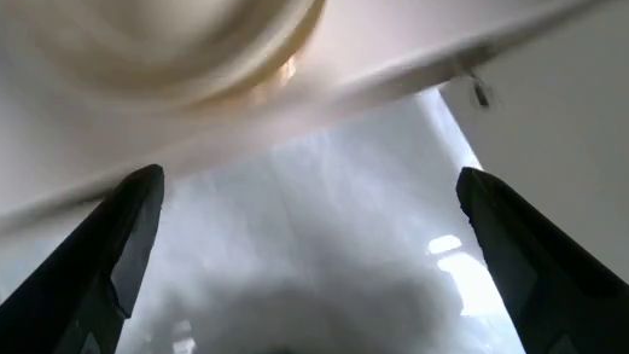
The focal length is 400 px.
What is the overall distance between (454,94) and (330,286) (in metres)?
0.366

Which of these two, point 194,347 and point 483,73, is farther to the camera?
point 194,347

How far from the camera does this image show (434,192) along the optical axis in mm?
656

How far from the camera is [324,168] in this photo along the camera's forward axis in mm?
660

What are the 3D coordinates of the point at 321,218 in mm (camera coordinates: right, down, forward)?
(11, 69, 665)

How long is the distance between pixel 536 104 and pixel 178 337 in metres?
0.651

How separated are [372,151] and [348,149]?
0.129 feet

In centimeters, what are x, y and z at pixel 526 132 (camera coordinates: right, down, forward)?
(19.3, -4.1, 37.7)

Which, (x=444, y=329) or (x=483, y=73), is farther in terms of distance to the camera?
(x=444, y=329)

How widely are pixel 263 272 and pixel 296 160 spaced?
0.201m

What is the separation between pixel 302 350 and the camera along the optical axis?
681mm

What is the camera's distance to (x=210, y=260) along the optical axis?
671 millimetres

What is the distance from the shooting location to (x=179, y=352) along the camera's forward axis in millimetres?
688

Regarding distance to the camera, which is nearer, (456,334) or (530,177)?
(530,177)

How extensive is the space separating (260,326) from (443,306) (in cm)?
31.3

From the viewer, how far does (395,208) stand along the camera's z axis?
25.99 inches

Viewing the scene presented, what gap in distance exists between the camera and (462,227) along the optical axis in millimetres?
657

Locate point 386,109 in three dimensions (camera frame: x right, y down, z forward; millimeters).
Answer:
(115, -109, 650)

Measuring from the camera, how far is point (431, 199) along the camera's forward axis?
2.156 ft

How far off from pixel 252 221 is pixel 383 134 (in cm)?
26.0

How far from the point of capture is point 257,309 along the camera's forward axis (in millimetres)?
677
